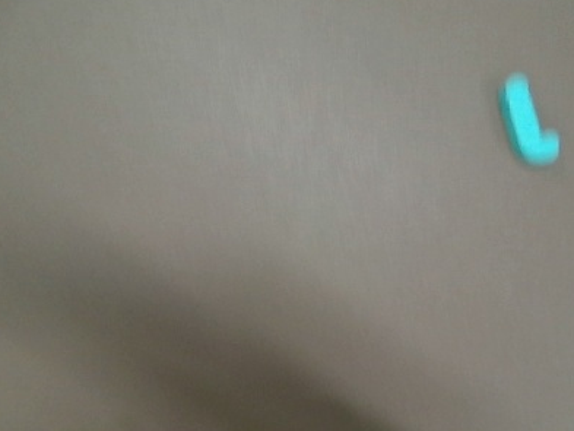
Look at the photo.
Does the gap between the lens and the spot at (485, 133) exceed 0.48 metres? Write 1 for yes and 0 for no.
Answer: 0
